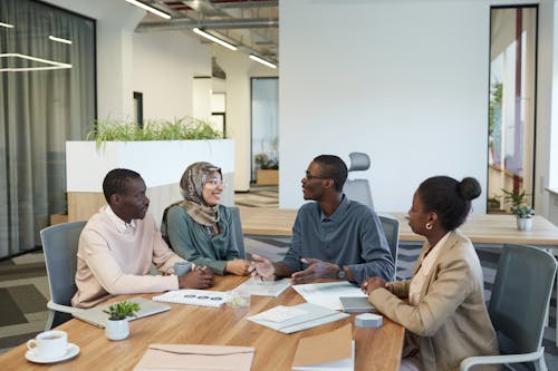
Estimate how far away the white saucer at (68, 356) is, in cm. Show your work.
Edge pixels: (25, 358), (80, 350)
Actual span ≈ 15.1 cm
Span in the image = √((80 - 25)² + (358 - 350)²) = 56 px
Focal length ≈ 650 px
Distance from the camera = focal length · actual span / span in the image = 650 · 15.1 / 56 = 175.3 cm
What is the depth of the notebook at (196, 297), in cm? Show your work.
Edge pixels: (154, 296), (225, 302)
Actual span ≈ 27.1 cm
Span in the image = √((225 - 154)² + (302 - 296)²) = 71 px
Distance from the camera = focal length · actual span / span in the image = 650 · 27.1 / 71 = 248.1 cm
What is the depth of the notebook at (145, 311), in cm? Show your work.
Edge pixels: (79, 319), (167, 304)
Actual span ≈ 30.3 cm
Span in the image = √((167 - 79)² + (319 - 304)²) = 89 px
Distance from the camera = focal length · actual span / span in the image = 650 · 30.3 / 89 = 221.3 cm
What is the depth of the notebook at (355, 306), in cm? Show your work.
Edge pixels: (342, 308), (375, 308)
Actual span ≈ 11.9 cm
Span in the image = 375 - 342 = 33 px
Distance from the camera = focal length · actual span / span in the image = 650 · 11.9 / 33 = 234.4 cm
